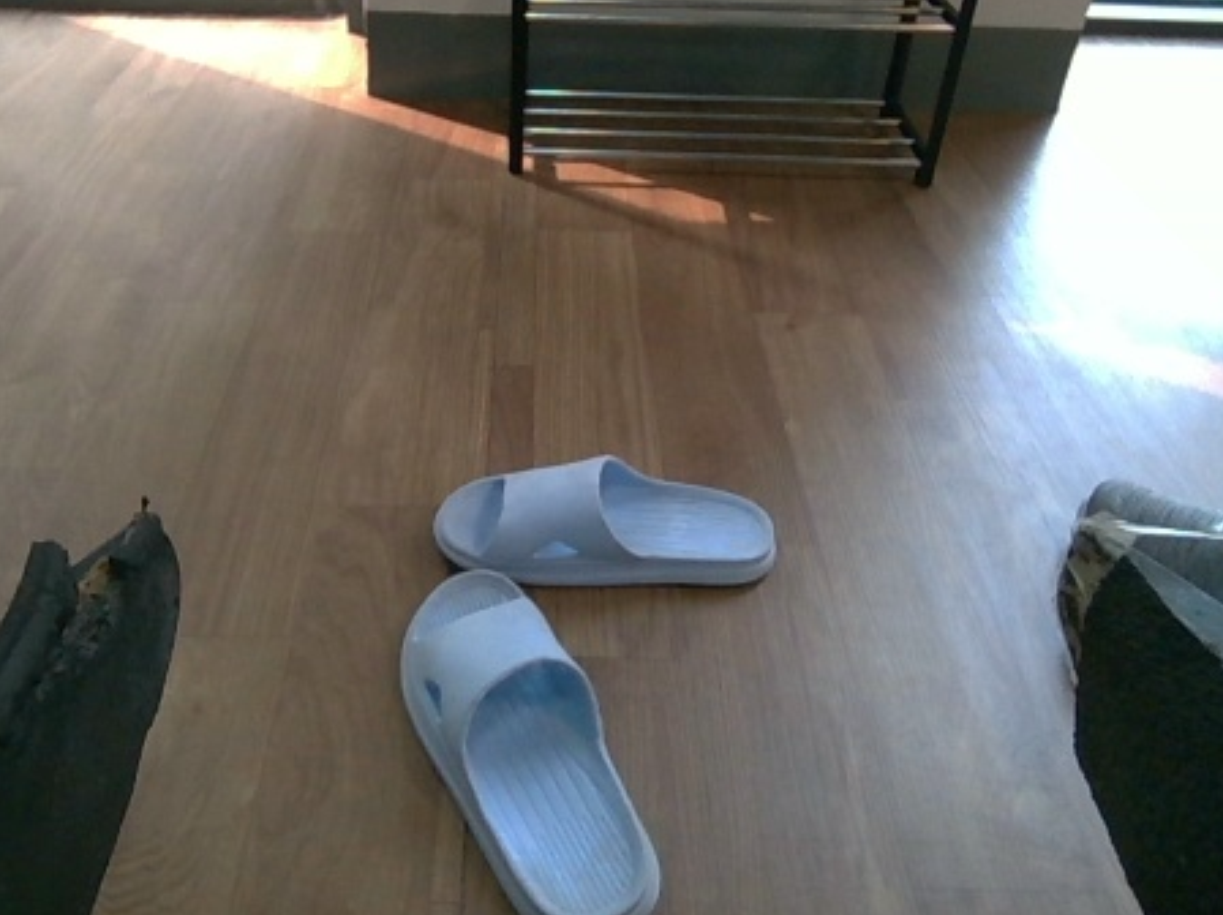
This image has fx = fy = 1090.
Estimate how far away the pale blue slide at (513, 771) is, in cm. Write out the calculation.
Physical size ≈ 9.4 cm
Endpoints: (458, 802), (601, 723)
Size in pixels = √((601 − 458)² + (802 − 723)²) = 163 px
Depth = focal length × physical size ÷ size in pixels = 1090 × 9.4 ÷ 163 = 62.9 cm
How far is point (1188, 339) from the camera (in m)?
1.006
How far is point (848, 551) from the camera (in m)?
0.786
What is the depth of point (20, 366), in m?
0.970
